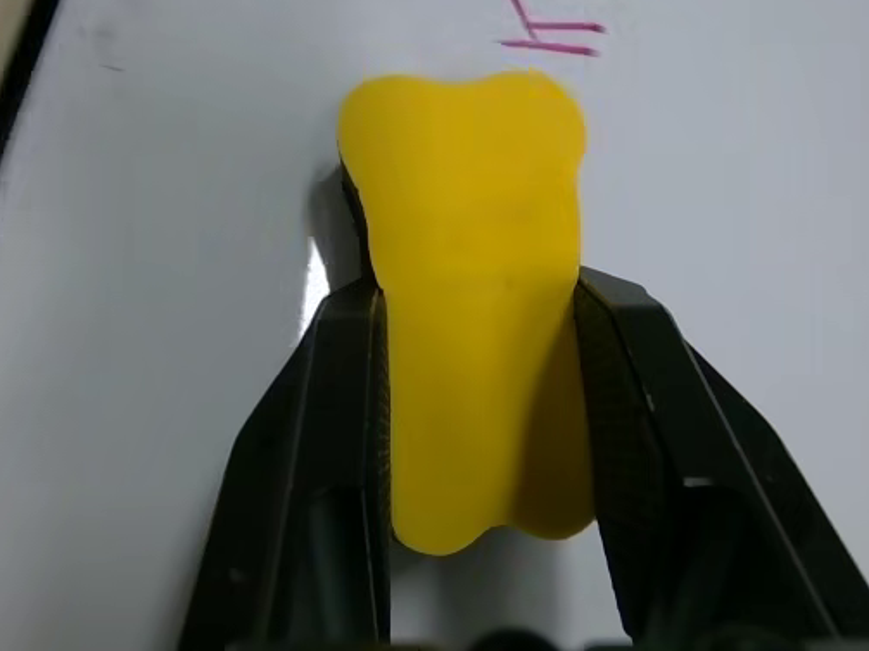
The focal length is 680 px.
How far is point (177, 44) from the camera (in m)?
0.114
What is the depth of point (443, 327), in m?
0.092
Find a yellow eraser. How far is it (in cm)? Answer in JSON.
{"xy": [462, 168], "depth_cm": 10.0}
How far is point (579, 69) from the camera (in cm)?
13.7
